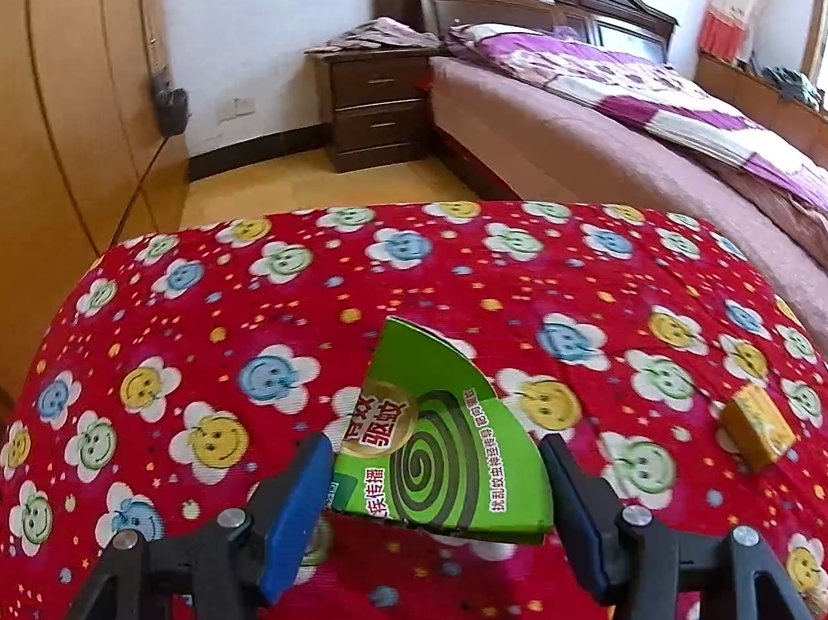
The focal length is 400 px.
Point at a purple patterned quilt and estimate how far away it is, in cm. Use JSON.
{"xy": [636, 86], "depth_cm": 119.5}
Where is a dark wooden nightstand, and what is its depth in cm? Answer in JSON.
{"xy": [378, 99], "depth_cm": 133.2}
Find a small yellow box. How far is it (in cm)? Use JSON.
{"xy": [755, 432], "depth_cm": 13.9}
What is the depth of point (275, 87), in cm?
137.8
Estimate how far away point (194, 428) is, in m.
0.149
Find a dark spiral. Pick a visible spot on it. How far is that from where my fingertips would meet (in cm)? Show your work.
Where the fingertips would meet: at (437, 440), depth ≈ 13.1 cm
Dark spiral: at (443, 446), depth ≈ 11.5 cm
Forward = object depth - fingertip depth = 11.5 - 13.1 = -1.6 cm
Right of the fingertips ≈ 0.2 cm
Down from the fingertips ≈ -0.2 cm
Distance = √(forward² + right² + down²) = √((-1.6)² + 0.2² + (-0.2)²) = 1.6 cm
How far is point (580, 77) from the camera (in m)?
1.075
